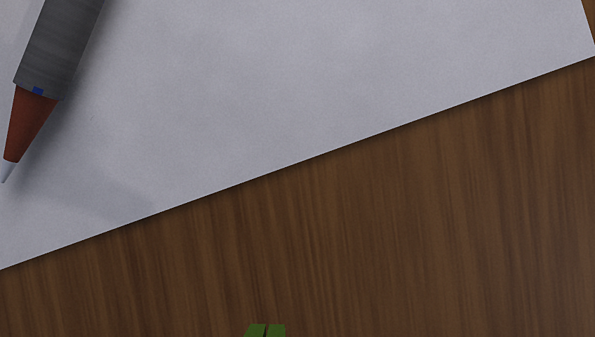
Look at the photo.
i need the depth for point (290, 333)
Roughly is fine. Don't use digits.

nineteen centimetres

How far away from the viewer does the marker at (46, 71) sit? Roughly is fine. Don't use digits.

sixteen centimetres

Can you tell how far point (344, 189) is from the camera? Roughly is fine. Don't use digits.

nineteen centimetres

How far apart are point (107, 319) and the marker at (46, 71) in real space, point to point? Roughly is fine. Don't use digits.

eleven centimetres

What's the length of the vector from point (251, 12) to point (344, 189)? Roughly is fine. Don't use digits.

eight centimetres

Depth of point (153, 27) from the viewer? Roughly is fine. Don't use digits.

eighteen centimetres

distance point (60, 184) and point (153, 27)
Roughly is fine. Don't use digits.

eight centimetres

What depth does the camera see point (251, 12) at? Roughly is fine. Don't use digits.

eighteen centimetres

